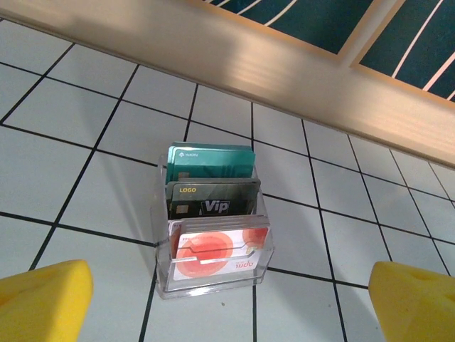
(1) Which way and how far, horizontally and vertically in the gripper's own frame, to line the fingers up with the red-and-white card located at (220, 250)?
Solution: left by 0.7 cm, then down by 10.3 cm
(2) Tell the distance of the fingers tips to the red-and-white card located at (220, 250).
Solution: 16.3 cm
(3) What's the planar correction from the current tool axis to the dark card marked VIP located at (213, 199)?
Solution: left by 1.4 cm, then down by 7.1 cm
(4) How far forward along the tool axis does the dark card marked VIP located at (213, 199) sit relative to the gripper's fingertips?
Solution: 16.2 cm
